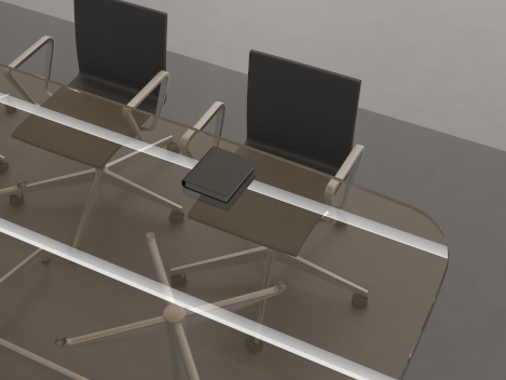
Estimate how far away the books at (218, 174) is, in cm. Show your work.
Opposite edges: (239, 155), (204, 201)
Physical size ≈ 18.1 cm
Size in the image = sqrt((239 - 204)^2 + (201 - 155)^2) = 58 px
Focal length ≈ 960 px
Distance = focal length * physical size / size in the image = 960 * 18.1 / 58 = 299.6 cm
